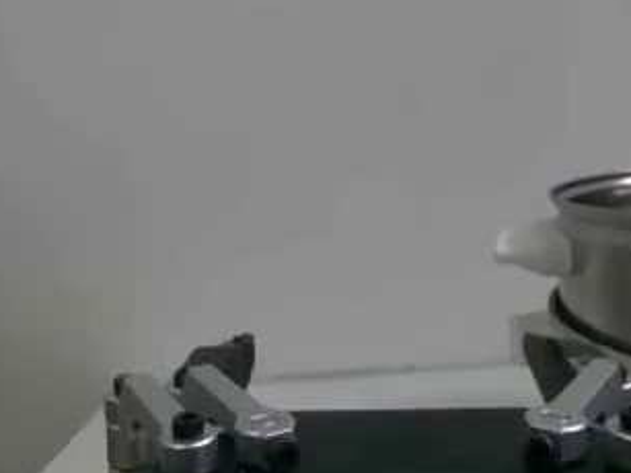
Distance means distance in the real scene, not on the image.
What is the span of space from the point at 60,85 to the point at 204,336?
307 mm

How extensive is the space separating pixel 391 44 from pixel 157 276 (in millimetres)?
352

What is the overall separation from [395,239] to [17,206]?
0.41 m

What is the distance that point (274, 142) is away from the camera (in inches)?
27.79

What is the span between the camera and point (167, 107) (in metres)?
0.71

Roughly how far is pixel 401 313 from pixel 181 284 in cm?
24.0

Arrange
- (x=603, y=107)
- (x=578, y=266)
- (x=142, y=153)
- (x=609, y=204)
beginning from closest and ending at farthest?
(x=578, y=266)
(x=609, y=204)
(x=603, y=107)
(x=142, y=153)

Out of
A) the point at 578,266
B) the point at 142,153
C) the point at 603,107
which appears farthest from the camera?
the point at 142,153

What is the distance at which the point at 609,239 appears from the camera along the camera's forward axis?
326 mm

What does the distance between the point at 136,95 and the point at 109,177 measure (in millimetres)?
93

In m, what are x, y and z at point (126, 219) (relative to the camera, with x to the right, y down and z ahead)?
(-0.202, -0.020, 0.738)

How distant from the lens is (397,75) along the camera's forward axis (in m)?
0.68

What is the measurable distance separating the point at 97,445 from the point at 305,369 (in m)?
0.23

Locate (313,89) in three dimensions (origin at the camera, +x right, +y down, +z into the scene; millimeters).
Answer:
(-1, -152, 691)

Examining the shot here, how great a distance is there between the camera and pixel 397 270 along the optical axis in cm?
72.4

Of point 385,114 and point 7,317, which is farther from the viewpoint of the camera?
point 7,317

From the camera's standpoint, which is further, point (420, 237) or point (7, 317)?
point (7, 317)

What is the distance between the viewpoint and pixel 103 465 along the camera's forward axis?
59.0 centimetres

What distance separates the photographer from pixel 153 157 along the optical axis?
28.38 inches

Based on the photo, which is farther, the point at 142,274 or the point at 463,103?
the point at 142,274

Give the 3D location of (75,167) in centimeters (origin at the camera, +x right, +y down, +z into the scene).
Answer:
(-25.5, -7.4, 73.1)

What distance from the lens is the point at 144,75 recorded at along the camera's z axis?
0.70 m

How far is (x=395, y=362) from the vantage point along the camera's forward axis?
2.448ft
